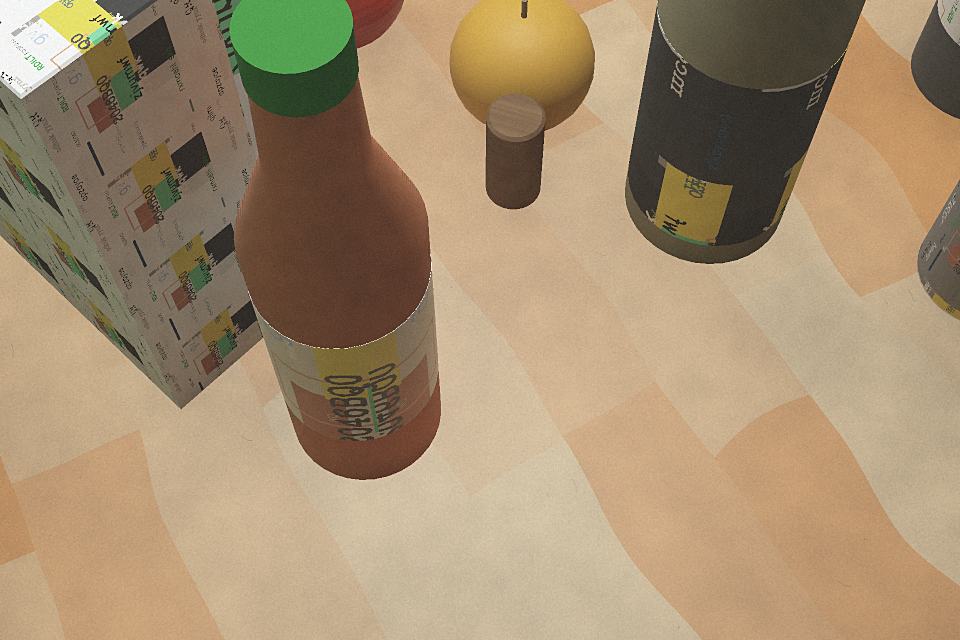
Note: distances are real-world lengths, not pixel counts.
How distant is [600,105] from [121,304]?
0.248m

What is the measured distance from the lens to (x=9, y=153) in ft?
1.313

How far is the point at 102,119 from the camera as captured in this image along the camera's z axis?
0.364 meters

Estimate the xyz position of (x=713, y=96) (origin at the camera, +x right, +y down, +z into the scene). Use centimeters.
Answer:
(8.3, -7.9, 44.9)

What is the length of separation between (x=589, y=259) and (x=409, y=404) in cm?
13.0

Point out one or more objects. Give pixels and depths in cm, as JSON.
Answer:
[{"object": "bottle", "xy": [334, 246], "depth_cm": 36.0}]

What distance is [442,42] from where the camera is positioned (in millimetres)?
602

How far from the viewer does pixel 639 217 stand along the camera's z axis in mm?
545

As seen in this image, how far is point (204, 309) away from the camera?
0.476m

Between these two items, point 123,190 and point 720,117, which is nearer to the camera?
point 123,190

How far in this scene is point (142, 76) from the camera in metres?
0.365

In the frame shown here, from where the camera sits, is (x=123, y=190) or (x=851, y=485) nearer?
(x=123, y=190)

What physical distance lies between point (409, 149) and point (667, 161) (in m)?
0.131

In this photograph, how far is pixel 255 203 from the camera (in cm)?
36.3

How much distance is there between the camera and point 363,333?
39.1 centimetres

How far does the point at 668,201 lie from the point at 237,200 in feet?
0.580

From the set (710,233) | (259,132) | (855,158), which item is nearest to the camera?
(259,132)

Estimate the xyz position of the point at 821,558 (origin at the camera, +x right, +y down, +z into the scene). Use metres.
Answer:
(0.130, 0.091, 0.484)
